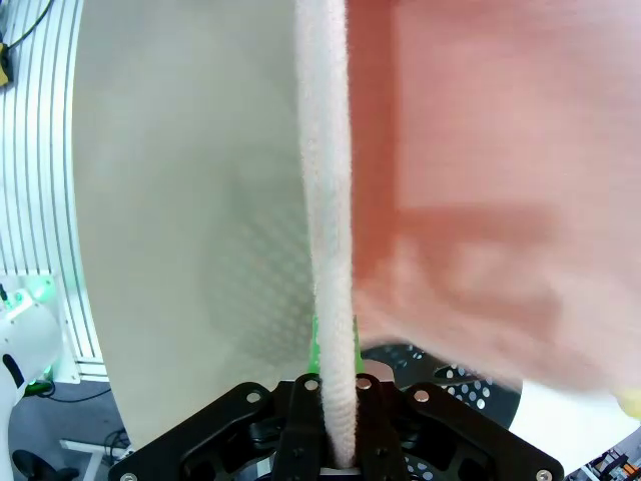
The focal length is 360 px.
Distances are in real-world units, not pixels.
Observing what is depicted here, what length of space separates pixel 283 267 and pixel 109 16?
1.397ft

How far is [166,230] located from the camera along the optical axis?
1.458 feet

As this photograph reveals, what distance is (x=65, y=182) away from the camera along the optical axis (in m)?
0.520

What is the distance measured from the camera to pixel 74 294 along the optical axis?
570 mm

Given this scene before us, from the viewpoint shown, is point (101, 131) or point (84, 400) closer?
point (101, 131)

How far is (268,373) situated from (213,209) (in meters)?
0.259

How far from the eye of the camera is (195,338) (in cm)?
49.0

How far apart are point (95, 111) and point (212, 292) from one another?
0.293m

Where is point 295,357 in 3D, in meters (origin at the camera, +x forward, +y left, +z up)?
(0.529, 0.039, -0.167)

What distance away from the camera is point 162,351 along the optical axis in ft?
1.593

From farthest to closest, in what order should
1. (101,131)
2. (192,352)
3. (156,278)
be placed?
(192,352)
(156,278)
(101,131)

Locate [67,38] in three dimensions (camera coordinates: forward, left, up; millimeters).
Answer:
(450, 450, 368)

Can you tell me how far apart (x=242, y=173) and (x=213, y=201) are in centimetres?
5.2

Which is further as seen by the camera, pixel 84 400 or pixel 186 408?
pixel 84 400

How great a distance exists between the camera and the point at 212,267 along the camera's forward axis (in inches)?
18.47

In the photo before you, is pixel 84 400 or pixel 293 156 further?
pixel 84 400

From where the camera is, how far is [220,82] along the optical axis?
40.9 centimetres

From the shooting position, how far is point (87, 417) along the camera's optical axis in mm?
1436

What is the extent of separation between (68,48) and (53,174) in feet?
0.753

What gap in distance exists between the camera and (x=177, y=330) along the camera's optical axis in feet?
1.582

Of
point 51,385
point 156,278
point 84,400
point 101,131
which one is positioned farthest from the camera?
point 84,400

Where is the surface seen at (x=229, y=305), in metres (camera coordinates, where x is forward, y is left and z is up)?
(0.488, 0.128, -0.081)

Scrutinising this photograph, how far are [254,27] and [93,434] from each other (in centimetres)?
200.7
